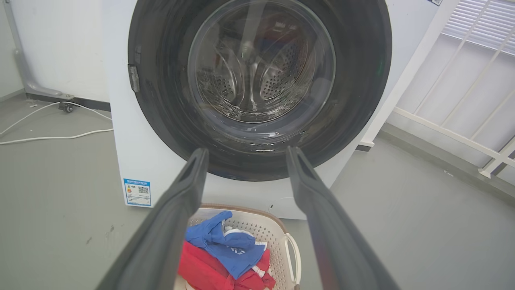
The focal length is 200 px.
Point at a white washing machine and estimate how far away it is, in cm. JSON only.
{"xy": [246, 77], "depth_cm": 45.2}
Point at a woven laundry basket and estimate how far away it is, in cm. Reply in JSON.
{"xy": [252, 220], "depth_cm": 55.5}
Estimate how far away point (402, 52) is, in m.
0.395
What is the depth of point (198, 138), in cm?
44.9
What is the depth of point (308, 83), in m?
0.452
